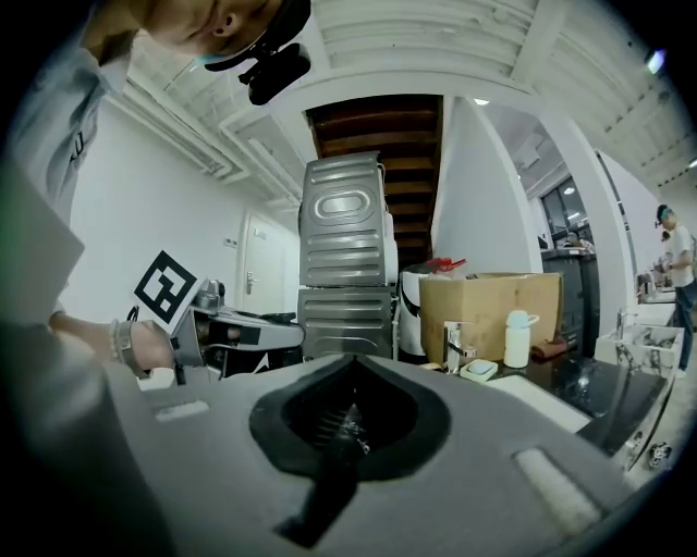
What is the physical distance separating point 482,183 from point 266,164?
2.246 meters

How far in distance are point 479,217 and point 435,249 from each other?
1.271 metres

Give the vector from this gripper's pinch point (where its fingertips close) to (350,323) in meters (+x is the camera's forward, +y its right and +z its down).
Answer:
(0.724, -0.003, 0.207)

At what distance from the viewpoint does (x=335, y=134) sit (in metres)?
1.410

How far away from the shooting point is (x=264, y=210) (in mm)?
2556

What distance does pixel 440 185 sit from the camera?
5.798 ft

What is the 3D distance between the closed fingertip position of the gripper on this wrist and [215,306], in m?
0.144

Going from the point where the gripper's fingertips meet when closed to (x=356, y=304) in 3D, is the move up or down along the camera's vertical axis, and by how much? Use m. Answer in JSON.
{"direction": "down", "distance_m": 0.103}

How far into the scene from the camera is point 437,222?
213.1 cm

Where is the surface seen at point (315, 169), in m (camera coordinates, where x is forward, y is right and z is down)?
(0.962, -0.242, -0.687)

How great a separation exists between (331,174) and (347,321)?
2.897 ft

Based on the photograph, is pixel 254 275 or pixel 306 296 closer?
pixel 306 296

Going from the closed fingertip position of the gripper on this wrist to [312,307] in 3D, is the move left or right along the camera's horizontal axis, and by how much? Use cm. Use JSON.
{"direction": "left", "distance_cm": 21.2}

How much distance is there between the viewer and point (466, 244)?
1386mm

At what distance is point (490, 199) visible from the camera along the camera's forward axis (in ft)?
3.044

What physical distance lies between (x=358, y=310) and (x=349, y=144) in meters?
1.642

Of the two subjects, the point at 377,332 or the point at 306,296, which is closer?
the point at 377,332

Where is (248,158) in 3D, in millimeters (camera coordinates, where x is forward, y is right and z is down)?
(1537, -1233, -1382)

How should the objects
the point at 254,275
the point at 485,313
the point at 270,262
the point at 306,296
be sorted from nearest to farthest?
1. the point at 485,313
2. the point at 306,296
3. the point at 254,275
4. the point at 270,262

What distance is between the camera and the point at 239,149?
1.389m

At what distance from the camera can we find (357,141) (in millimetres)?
1422

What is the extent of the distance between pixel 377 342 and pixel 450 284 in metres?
0.456

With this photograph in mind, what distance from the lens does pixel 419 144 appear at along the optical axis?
1363 mm

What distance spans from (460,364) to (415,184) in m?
1.920

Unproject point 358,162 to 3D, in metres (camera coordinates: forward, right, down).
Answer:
(0.914, 0.042, -0.695)

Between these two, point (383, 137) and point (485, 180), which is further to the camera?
point (383, 137)

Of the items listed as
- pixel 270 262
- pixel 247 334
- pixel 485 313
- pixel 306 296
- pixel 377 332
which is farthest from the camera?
pixel 270 262
